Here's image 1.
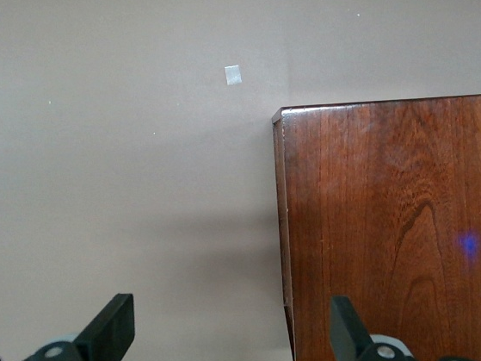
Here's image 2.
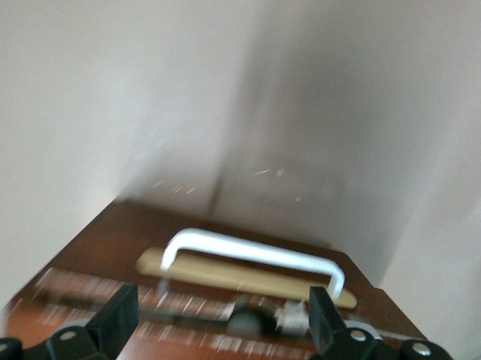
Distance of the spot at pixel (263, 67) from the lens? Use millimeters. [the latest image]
361 mm
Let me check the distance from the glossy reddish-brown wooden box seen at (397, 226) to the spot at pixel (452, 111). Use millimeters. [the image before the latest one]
139 mm
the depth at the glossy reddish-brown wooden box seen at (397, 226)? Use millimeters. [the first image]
371 mm
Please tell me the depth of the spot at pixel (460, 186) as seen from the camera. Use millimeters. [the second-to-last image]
362 mm
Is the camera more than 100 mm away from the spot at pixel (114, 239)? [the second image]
yes
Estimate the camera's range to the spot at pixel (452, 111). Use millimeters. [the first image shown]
353 mm
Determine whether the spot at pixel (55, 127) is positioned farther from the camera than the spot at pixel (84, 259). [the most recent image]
yes
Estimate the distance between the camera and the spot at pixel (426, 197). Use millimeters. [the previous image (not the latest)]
365 mm
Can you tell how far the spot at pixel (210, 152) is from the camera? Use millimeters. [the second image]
385 mm
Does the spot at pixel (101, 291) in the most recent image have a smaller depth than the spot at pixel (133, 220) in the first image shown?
yes
